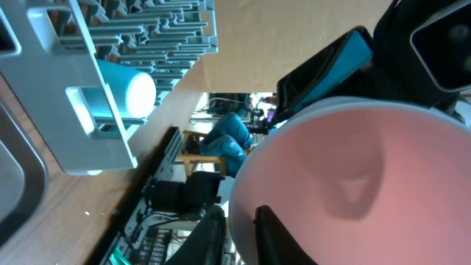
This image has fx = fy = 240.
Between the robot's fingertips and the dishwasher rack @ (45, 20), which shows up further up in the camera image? the dishwasher rack @ (45, 20)
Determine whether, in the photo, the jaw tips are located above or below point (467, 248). above
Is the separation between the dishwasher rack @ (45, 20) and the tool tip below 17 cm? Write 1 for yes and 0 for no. 0
